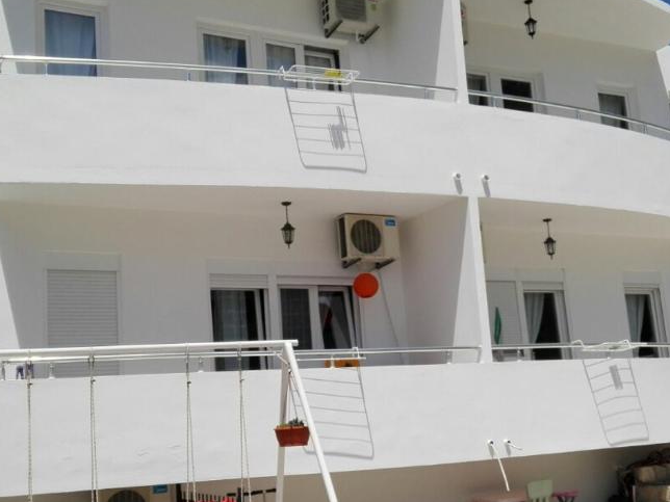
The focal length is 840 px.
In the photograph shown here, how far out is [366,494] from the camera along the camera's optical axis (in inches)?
476

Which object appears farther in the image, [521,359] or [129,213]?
[521,359]

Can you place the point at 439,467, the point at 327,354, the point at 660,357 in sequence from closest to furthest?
the point at 327,354
the point at 439,467
the point at 660,357

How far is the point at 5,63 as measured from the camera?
11.2m

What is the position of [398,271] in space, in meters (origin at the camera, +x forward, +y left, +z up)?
(13.57, -1.03, -0.34)

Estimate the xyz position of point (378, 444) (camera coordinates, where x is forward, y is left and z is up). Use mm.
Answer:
(10494, -542, -2432)

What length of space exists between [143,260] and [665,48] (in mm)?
11725

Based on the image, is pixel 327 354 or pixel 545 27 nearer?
pixel 327 354

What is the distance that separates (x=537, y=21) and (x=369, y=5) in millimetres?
3492

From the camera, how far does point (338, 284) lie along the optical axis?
42.9 ft

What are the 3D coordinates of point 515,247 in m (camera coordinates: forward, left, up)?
(14.50, -3.08, 0.05)

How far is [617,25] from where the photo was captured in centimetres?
1578

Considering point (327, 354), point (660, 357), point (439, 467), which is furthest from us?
point (660, 357)

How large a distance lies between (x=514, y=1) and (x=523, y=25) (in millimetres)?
912

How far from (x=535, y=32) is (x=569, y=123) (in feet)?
9.87

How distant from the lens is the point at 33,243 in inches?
433

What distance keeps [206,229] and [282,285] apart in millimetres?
1446

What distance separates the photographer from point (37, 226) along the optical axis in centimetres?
1105

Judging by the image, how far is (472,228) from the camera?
12160 mm

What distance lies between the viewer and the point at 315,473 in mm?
10784

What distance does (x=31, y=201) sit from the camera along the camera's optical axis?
1083 centimetres

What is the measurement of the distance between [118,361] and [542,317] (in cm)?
753

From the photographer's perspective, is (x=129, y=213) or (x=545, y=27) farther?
(x=545, y=27)
